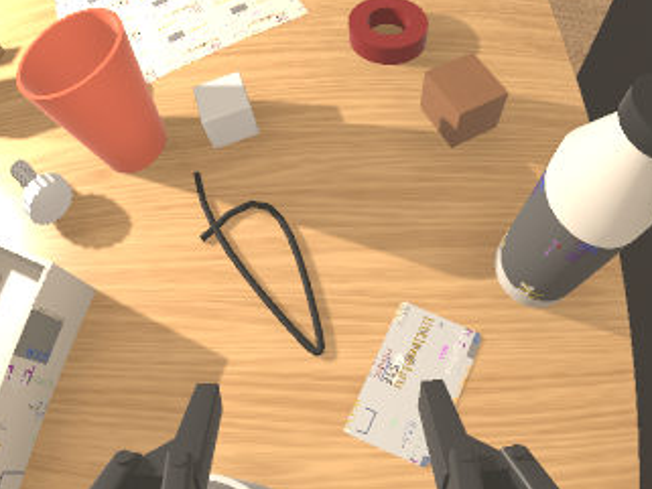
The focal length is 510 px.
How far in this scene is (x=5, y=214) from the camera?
0.36 meters

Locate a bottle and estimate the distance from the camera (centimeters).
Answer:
[598, 193], 18.1 centimeters

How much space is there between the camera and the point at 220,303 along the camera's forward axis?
31.3 centimetres

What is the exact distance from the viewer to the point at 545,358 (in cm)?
28.4

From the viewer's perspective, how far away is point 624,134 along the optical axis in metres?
0.16

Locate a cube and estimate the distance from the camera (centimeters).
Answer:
[226, 110], 32.7 centimeters

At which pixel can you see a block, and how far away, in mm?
[462,98], 310 mm

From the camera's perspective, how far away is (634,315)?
2.333ft

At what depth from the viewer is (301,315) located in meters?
0.31

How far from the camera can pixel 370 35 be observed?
14.28 inches

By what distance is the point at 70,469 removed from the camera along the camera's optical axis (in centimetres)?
27.9

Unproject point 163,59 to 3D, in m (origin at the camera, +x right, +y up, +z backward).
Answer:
(-0.135, 0.158, -0.397)

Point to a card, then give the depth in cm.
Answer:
(399,376), 28.7 cm
